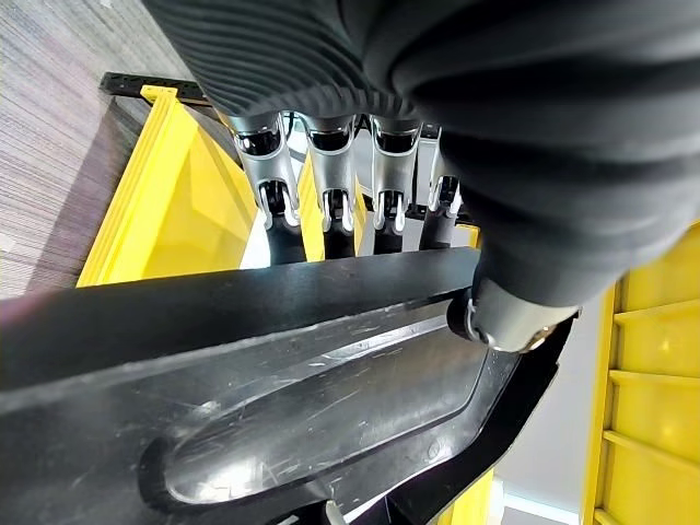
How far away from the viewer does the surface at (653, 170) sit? ~4.4 cm
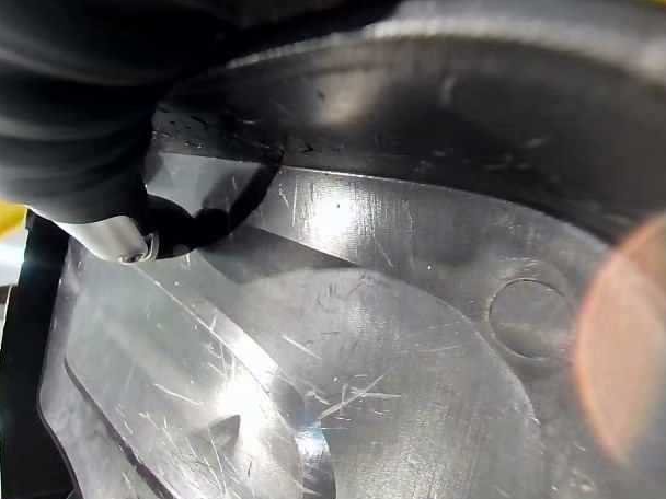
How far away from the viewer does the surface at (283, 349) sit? ~9.2 cm
